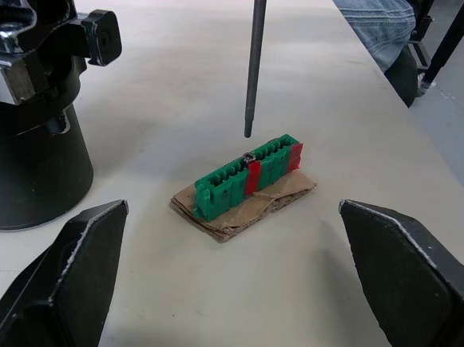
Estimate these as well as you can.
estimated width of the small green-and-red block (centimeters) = 1.4
